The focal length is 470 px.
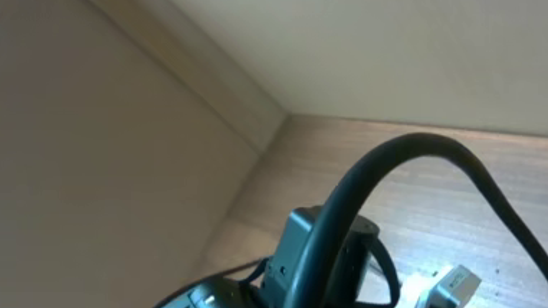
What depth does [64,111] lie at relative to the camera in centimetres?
84.3

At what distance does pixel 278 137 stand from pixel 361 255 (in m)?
0.744

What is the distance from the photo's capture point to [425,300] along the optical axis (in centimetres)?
39.0

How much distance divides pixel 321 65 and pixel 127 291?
58.4 centimetres

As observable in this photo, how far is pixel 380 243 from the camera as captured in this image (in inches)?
14.84

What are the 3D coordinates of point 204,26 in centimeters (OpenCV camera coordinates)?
(-13.4, -24.8, 92.3)

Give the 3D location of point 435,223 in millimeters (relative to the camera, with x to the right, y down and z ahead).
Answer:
(232, 100, 660)

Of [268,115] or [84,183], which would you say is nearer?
[84,183]

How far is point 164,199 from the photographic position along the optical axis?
965 mm

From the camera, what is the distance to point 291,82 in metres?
0.939

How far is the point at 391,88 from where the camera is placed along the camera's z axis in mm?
742

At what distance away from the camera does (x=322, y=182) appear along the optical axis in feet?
2.889

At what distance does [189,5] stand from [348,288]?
68.0 centimetres

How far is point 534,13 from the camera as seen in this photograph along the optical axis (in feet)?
1.489

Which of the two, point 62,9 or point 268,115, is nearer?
point 62,9

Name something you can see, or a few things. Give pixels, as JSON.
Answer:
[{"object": "black cable", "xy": [409, 156]}]

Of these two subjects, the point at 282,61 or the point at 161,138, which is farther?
the point at 161,138

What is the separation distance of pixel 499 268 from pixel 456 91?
245 millimetres
